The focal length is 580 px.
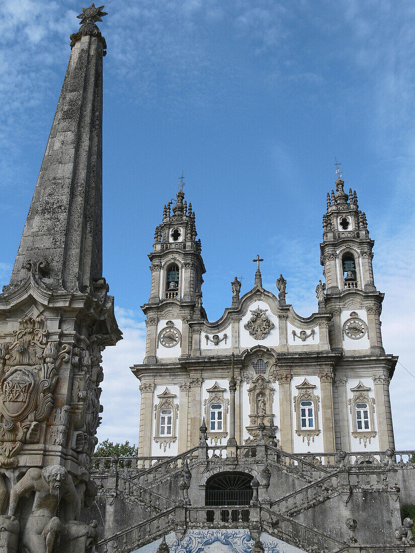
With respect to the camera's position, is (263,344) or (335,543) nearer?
(335,543)

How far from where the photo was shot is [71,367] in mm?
8117

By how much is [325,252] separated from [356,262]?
2.02m

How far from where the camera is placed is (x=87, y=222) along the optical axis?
9469mm

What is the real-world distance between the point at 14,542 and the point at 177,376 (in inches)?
1102

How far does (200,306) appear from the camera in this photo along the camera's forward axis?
118 feet

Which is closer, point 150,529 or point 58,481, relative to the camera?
point 58,481

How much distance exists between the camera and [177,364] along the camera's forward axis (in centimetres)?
3488

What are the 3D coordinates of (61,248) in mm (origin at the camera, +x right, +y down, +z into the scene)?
(-2253, -439, 9000)

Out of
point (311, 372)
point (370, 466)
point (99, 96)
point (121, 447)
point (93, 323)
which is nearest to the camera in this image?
point (93, 323)

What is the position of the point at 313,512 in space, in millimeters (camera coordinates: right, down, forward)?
(3668, 8201, 20234)

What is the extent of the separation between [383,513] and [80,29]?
18.2 metres

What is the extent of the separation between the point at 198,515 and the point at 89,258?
12486 mm

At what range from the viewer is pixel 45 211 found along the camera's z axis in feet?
30.8

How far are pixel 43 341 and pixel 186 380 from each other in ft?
88.5

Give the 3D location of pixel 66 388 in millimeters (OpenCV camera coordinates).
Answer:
(-1926, 1525, 7941)

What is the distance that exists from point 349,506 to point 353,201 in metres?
23.3

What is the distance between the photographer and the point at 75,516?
766cm

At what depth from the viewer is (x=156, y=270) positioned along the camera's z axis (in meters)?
38.3

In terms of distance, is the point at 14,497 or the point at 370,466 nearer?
the point at 14,497

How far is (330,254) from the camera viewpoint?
36812mm

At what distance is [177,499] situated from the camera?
23016 millimetres

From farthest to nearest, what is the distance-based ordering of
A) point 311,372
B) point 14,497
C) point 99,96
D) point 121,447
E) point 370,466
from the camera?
point 121,447, point 311,372, point 370,466, point 99,96, point 14,497
